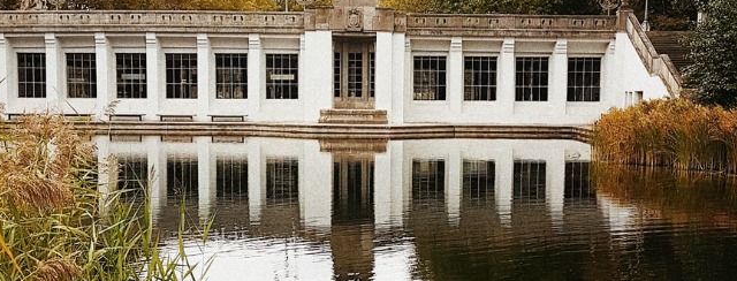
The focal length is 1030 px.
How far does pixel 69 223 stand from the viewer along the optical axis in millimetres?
6525

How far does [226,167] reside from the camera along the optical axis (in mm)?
18726

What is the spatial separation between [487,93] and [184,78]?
10.6 m

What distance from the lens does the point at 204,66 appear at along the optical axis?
116ft

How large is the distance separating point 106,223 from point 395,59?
25.8 metres

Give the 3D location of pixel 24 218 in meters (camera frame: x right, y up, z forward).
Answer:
(-1.90, -0.43, 5.62)

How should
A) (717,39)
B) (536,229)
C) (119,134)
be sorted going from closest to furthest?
1. (536,229)
2. (717,39)
3. (119,134)

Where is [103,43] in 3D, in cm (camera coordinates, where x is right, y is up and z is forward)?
(-907, 333, 3493)

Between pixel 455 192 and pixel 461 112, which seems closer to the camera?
pixel 455 192

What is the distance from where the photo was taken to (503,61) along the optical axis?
35.4 meters

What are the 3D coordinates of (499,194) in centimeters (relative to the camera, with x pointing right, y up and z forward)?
(188, -77, 1486)

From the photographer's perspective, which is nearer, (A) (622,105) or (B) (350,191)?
(B) (350,191)

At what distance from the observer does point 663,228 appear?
11578 millimetres

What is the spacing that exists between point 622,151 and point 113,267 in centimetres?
1468

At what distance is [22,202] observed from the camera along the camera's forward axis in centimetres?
420

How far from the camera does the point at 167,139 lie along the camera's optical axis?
27860mm

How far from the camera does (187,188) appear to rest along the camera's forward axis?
1503 cm

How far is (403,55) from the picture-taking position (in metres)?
34.6

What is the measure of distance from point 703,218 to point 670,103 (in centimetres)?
1121

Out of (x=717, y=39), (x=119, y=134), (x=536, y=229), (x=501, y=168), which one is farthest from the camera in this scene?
(x=119, y=134)

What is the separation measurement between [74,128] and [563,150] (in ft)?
61.2

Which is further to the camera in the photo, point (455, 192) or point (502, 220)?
point (455, 192)

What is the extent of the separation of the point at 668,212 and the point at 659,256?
3.24m
